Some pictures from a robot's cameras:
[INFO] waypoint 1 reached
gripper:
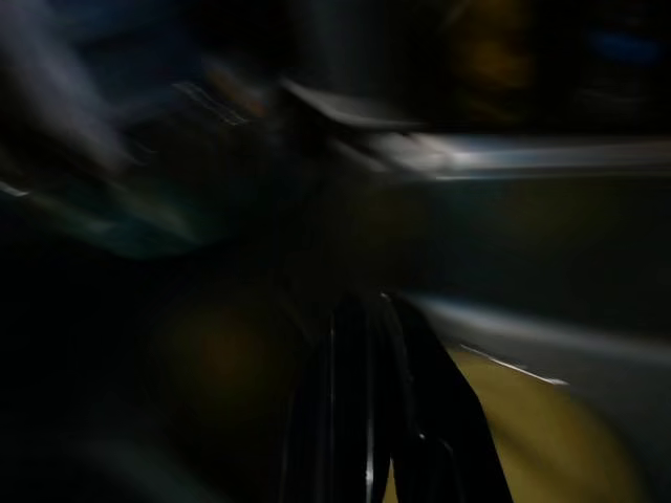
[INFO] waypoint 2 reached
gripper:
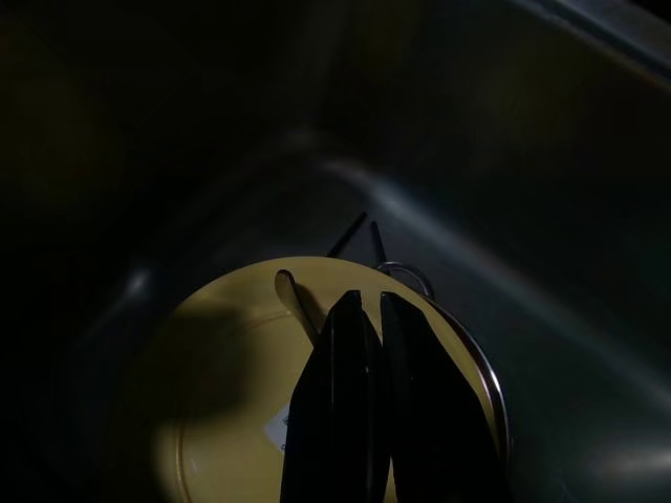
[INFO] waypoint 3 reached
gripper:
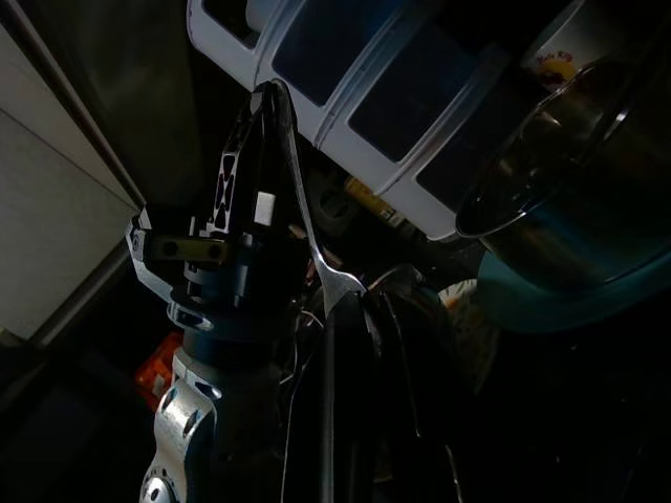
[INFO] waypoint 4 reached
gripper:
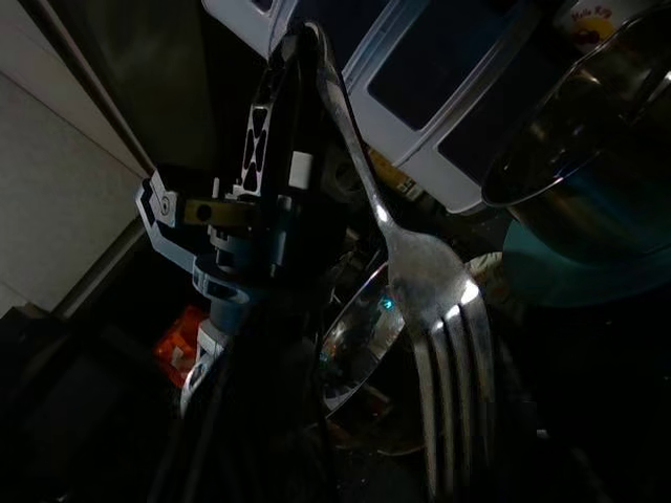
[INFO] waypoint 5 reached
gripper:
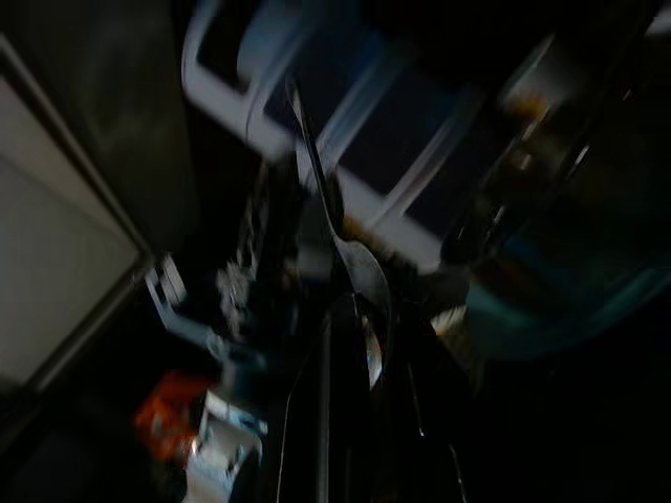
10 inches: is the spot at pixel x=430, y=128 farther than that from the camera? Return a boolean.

True

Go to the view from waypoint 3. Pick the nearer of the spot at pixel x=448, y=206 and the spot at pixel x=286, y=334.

spot at pixel x=286, y=334

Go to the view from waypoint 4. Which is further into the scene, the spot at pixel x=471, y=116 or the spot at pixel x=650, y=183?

spot at pixel x=471, y=116

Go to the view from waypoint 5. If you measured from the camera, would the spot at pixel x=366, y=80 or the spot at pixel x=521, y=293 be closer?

spot at pixel x=521, y=293

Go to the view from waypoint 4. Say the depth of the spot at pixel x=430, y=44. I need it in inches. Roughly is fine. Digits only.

17

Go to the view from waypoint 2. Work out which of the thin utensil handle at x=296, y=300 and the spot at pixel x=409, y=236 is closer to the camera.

thin utensil handle at x=296, y=300

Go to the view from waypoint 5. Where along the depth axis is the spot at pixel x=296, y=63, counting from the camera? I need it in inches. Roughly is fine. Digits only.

20

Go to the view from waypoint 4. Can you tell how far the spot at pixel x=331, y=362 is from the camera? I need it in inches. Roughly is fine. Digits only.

15

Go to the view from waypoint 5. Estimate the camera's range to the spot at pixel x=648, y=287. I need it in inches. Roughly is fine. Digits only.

9

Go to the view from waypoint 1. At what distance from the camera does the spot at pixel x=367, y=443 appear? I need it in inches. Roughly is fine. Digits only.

3

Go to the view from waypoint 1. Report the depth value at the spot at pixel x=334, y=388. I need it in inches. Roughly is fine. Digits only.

3

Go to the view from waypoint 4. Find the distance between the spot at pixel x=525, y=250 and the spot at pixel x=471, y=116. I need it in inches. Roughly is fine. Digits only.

7

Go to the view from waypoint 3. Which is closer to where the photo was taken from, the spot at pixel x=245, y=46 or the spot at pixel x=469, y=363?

spot at pixel x=469, y=363

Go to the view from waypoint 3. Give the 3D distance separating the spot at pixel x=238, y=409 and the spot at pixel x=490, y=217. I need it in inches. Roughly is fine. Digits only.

9

